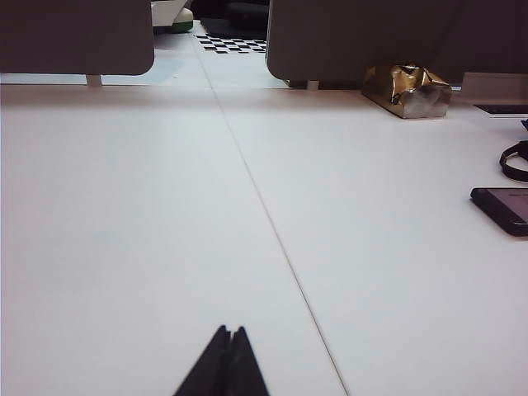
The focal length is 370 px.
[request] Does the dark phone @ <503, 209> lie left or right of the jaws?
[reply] right
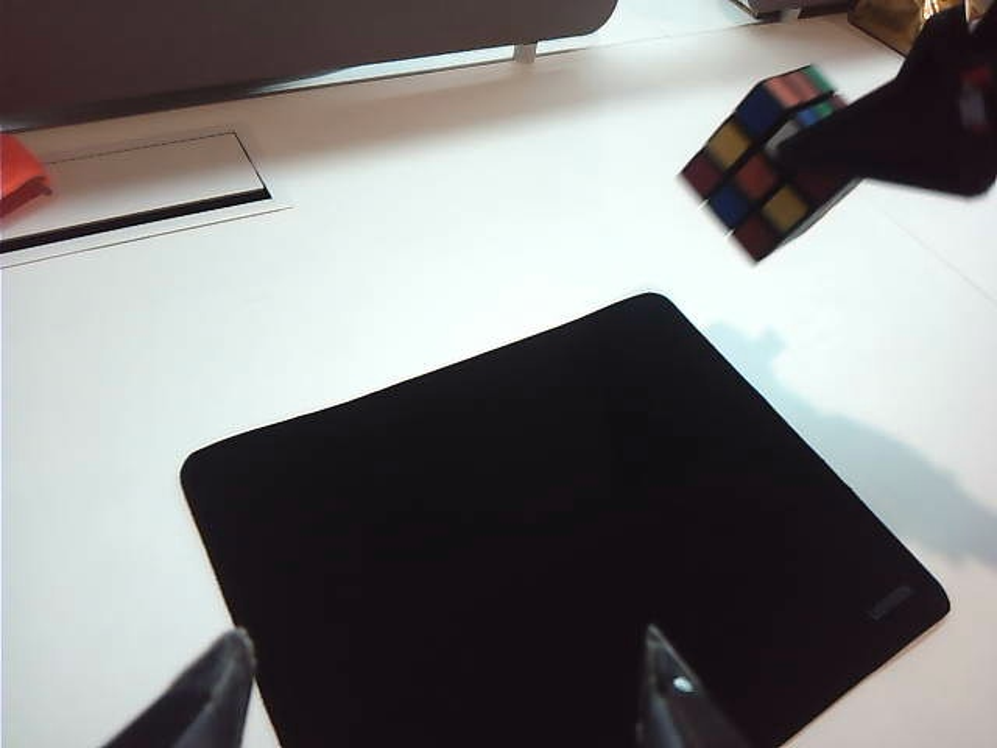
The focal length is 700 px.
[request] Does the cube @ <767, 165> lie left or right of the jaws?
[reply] right
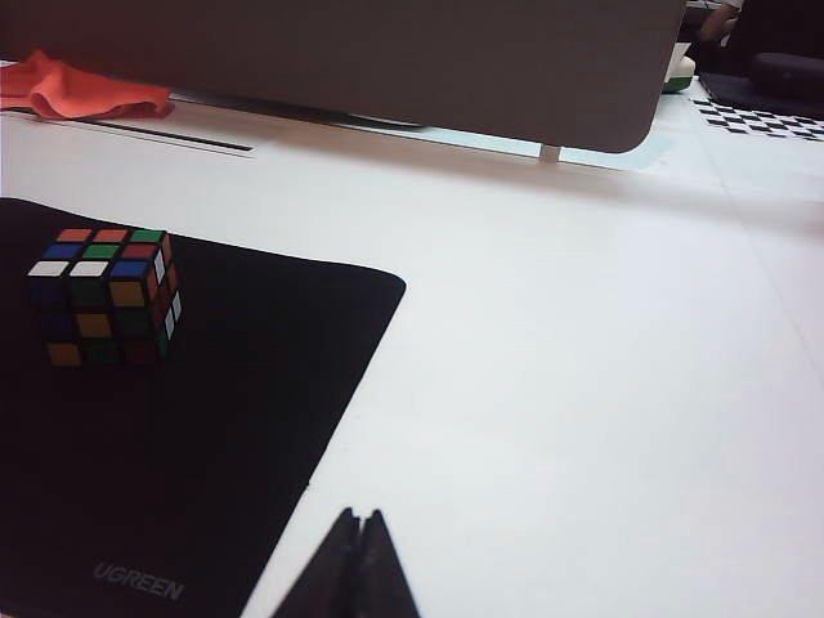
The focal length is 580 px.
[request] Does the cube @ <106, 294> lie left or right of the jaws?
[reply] left
